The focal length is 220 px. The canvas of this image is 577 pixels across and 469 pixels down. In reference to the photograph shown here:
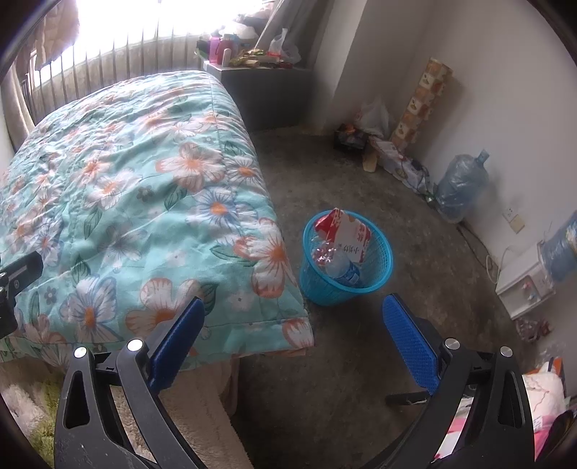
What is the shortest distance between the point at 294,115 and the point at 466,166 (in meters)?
1.112

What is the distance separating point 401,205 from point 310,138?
0.682 meters

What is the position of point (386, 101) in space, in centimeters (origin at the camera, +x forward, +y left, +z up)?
(131.8, -69.4, 101.5)

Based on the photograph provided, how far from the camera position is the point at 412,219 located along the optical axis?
104.0 cm

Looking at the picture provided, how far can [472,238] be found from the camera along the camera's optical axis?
1116mm

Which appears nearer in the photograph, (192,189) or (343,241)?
(192,189)

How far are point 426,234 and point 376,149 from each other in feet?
1.955

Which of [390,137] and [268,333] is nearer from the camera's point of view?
[268,333]

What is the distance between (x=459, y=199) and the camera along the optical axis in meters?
1.024

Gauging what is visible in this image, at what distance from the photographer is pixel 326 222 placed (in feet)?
1.897

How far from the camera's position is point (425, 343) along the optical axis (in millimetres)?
67

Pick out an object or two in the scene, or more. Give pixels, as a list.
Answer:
- blue mesh bin (348, 263)

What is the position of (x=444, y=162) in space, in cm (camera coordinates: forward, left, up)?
(119.5, -103.6, 51.8)

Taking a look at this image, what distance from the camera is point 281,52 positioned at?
988 mm

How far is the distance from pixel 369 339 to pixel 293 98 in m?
1.326

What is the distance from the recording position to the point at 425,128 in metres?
1.214

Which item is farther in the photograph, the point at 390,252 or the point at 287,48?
the point at 287,48

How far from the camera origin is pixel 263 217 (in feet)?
0.683
